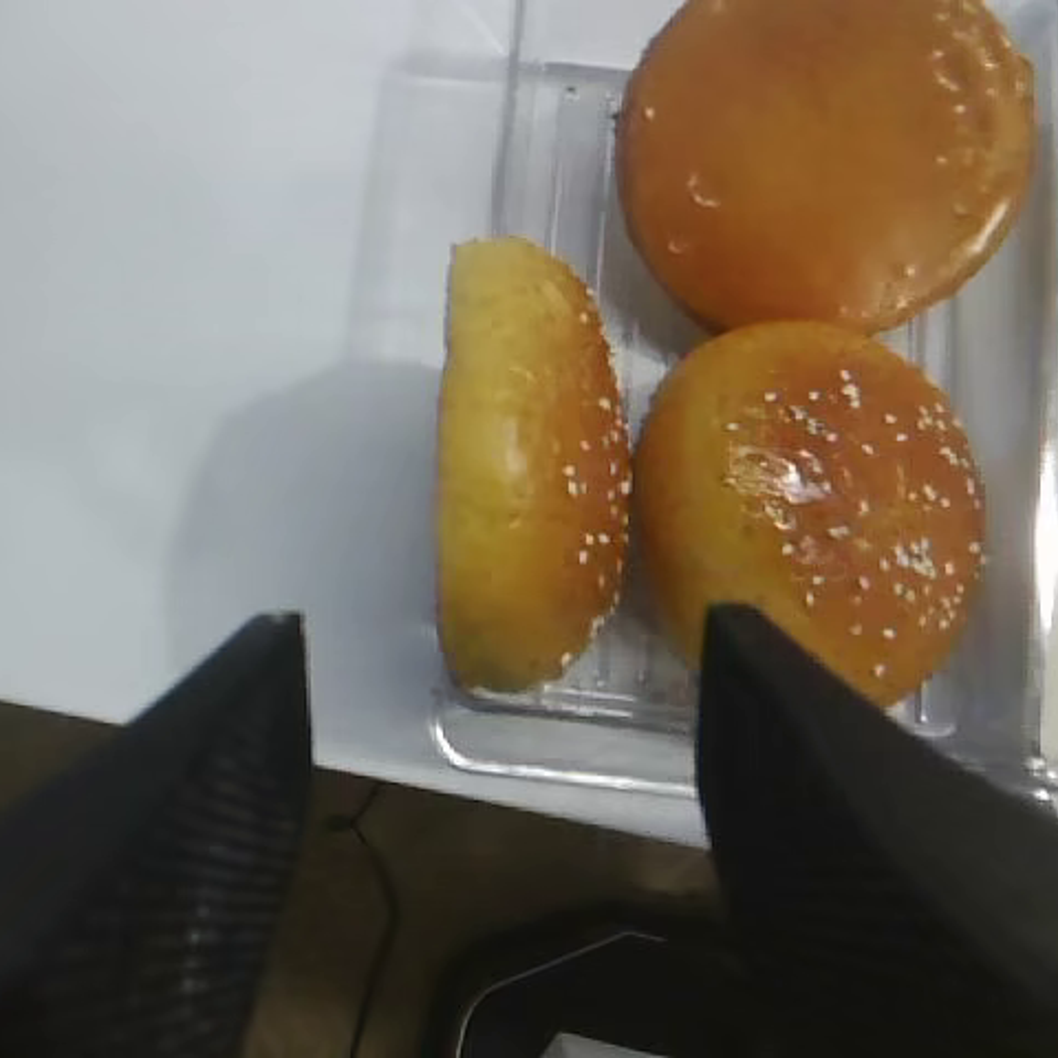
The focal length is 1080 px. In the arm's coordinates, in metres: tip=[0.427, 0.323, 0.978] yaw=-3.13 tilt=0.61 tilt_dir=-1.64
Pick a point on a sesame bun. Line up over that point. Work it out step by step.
Sesame bun: at (827, 153)
Going straight down, the gripper lands at: (460, 734)
Gap right in the image ≈ 0.085 m
Gap up in the image ≈ 0.131 m
Image right, in the arm's axes = (cos(yaw), sin(yaw)) = (cos(-3.13), sin(-3.13)) = (-1.000, -0.012)
Image up, in the arm's axes = (-sin(yaw), cos(yaw)) = (0.012, -1.000)
Move = gap right × image right + gap up × image up = 0.085 × (-1.000, -0.012) + 0.131 × (0.012, -1.000) = (-0.083, -0.132) m
Target = tip + move = (0.427, 0.323) + (-0.083, -0.132) = (0.344, 0.191) m
Distance to move = √((-0.083)² + (-0.132)²) = 0.156 m
Lined up before moving (within 0.02 m)? 0.156 ≥ 0.02, so no
